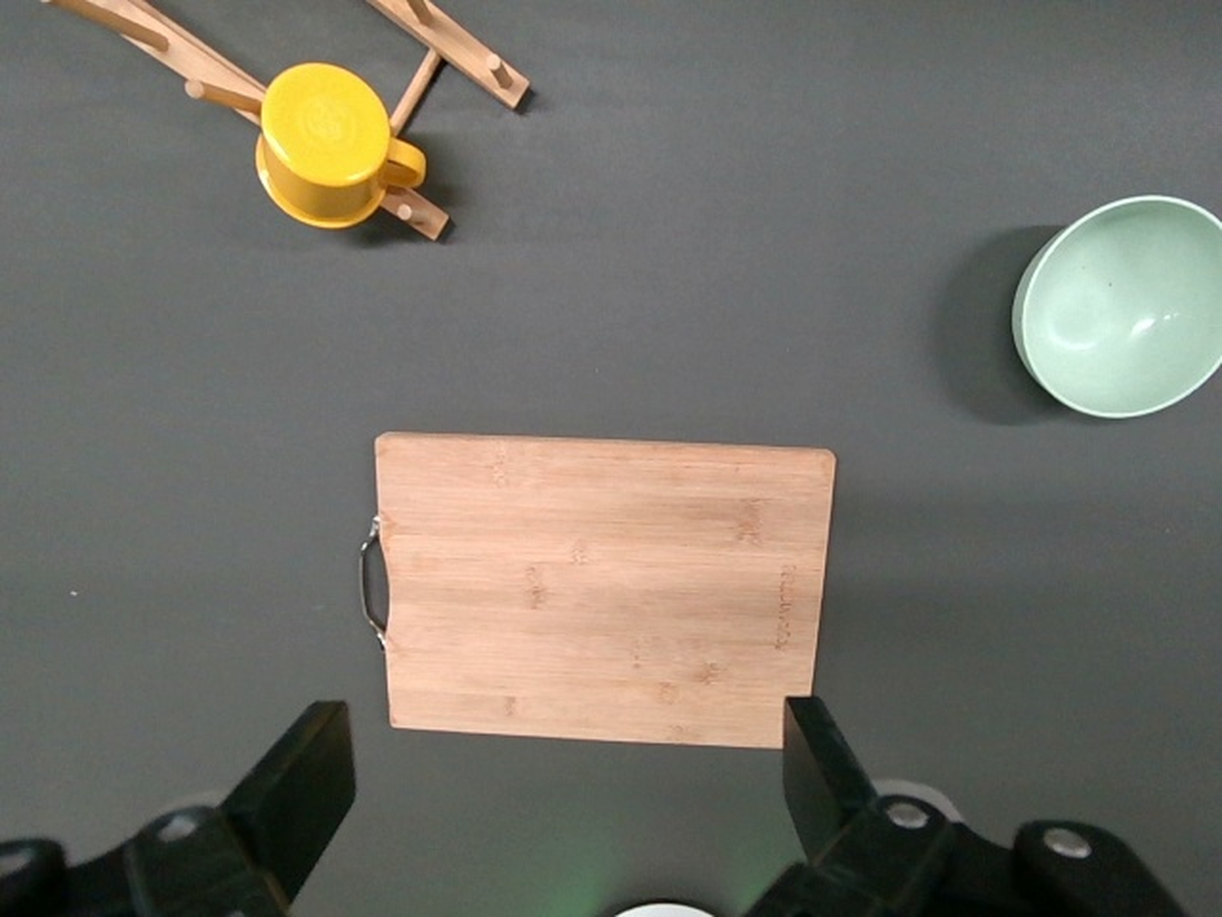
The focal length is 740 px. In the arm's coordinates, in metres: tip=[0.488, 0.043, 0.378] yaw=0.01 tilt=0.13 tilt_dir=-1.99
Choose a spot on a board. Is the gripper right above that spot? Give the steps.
Board: pixel (602, 583)
Spot straight below the gripper: (630, 444)
Offset right in the picture: about -0.023 m
Offset up in the picture: about -0.106 m
Picture right, in the arm's axes = (cos(yaw), sin(yaw)) = (cos(0.01), sin(0.01)) = (1.000, 0.010)
Picture up, in the arm's axes = (-sin(yaw), cos(yaw)) = (-0.010, 1.000)
Move = offset right * picture right + offset up * picture up = -0.023 * (1.000, 0.010) + (-0.106) * (-0.010, 1.000) = (-0.022, -0.106) m
Goal = tip + move = (0.488, 0.043) + (-0.022, -0.106) = (0.466, -0.063) m
Length of the move = sqrt((-0.022)^2 + (-0.106)^2) = 0.108 m
Lined up (within 0.02 m)? 0.108 >= 0.02, so no
